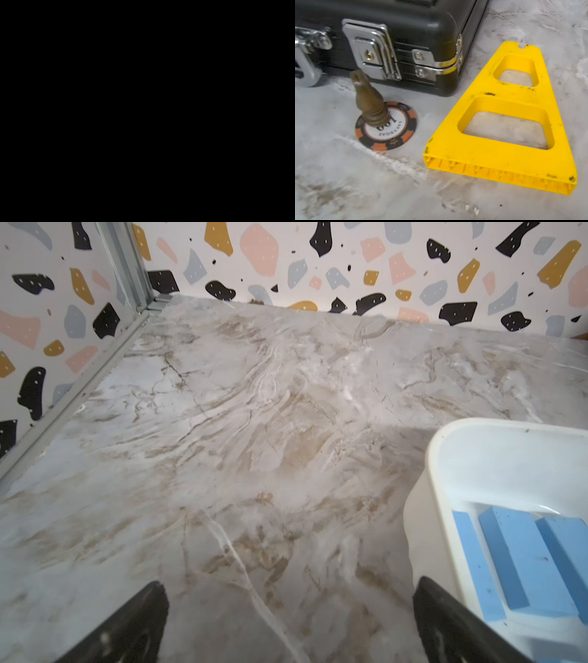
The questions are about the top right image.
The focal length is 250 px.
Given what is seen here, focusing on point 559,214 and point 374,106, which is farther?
point 374,106

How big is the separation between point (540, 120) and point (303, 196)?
0.156m

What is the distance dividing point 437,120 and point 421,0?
2.89 inches

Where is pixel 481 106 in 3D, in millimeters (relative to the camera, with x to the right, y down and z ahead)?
(31, -2, 186)

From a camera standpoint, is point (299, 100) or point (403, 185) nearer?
point (403, 185)

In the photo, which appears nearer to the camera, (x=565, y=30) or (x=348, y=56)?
(x=348, y=56)

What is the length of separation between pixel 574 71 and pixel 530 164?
0.120 meters

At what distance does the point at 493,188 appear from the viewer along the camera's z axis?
151mm

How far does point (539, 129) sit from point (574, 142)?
0.028 m

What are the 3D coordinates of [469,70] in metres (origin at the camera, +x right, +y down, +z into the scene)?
(0.026, -0.032, 0.223)

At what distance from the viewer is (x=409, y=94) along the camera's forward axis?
21.1 cm

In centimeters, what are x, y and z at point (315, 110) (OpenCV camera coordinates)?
(-8.5, 0.2, 20.8)

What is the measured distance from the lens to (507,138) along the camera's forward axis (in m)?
0.173

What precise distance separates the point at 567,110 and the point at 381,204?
0.485ft

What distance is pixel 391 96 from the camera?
21.1 cm

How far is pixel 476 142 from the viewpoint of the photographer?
0.156 meters

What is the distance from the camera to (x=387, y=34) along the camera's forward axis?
0.563ft

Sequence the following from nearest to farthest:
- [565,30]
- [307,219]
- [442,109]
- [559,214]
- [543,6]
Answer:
[559,214], [307,219], [442,109], [565,30], [543,6]

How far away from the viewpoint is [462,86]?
0.210m

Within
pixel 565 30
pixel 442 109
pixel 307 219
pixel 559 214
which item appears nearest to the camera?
pixel 559 214

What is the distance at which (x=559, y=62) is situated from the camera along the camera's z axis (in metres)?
0.222

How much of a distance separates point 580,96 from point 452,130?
11.6 cm

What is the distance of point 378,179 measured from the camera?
0.545 feet
